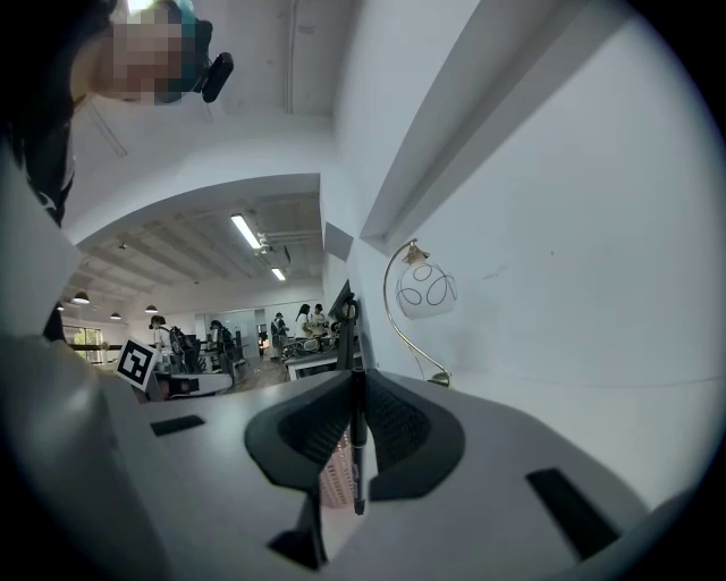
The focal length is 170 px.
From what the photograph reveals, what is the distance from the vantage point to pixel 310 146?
4.087 ft

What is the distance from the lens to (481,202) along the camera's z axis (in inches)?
15.49

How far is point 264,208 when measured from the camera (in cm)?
267.8

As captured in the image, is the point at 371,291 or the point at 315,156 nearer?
the point at 371,291

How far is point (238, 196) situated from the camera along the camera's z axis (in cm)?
119.9

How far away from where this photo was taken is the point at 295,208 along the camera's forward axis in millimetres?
2882

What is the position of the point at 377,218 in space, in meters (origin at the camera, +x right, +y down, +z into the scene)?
(0.074, -0.358, 0.851)

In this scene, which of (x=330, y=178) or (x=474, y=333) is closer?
(x=474, y=333)

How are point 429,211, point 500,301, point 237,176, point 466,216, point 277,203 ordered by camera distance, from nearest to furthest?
point 500,301 → point 466,216 → point 429,211 → point 237,176 → point 277,203

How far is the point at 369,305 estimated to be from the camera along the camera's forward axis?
943 mm

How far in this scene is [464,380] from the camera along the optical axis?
481 millimetres

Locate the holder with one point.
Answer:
(336, 485)

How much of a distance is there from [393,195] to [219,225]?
3.810 metres

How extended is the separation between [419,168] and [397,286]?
19.21 inches

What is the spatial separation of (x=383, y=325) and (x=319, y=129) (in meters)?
1.907

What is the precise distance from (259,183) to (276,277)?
4.749 metres

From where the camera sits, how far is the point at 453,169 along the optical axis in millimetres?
453

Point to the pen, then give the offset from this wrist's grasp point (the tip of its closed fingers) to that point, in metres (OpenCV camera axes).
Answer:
(357, 430), offset (0.003, 0.048, -0.006)

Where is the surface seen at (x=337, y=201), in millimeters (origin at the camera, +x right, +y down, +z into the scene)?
(-169, -570, 1060)
